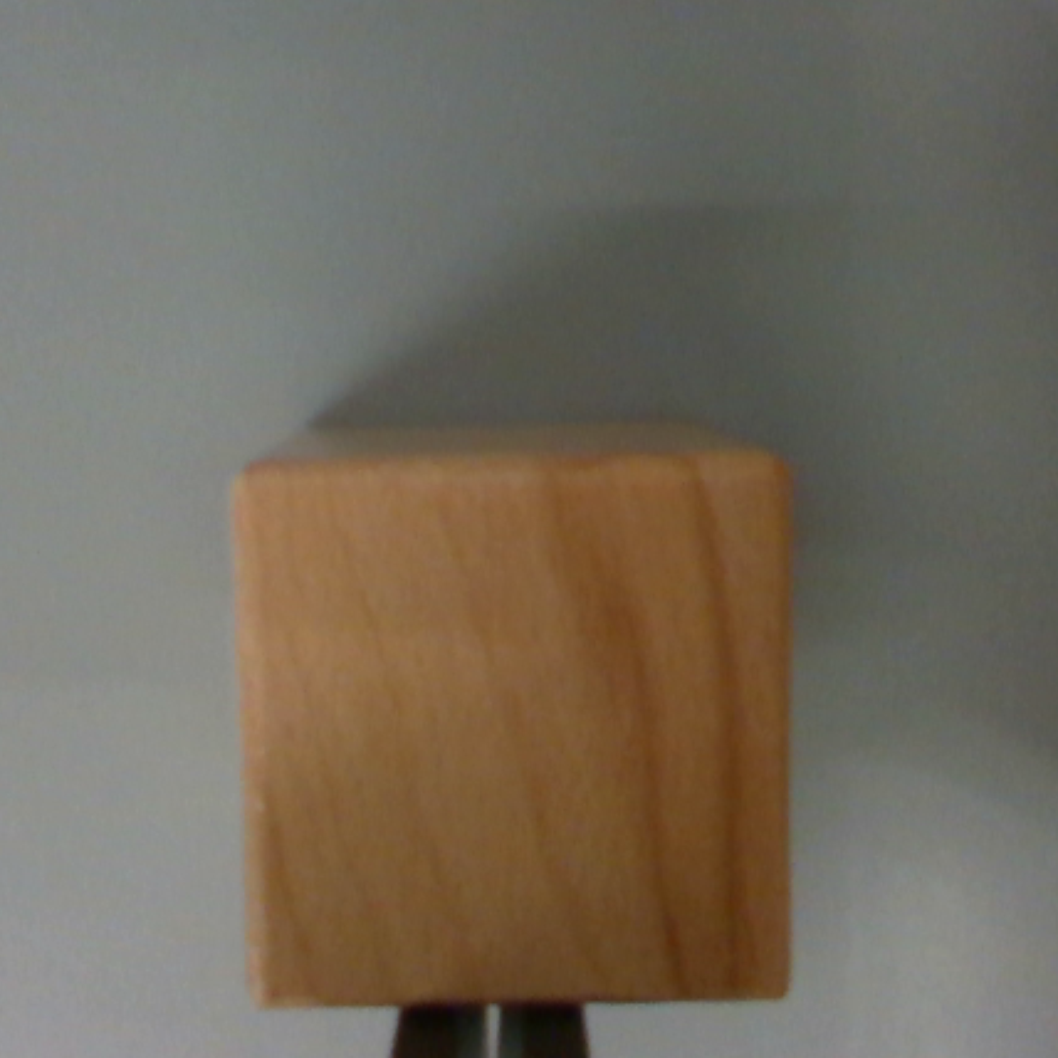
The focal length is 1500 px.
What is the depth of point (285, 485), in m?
0.116
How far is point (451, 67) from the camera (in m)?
0.153
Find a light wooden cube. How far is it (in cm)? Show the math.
Location: (517, 636)
Edge pixels: (244, 719), (787, 711)
Size in pixels = √((787 - 244)² + (719 - 711)²) = 543 px
Physical size ≈ 4.2 cm
Depth = focal length · physical size / size in pixels = 1500 · 4.2 / 543 = 11.6 cm
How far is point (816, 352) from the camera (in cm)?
15.7
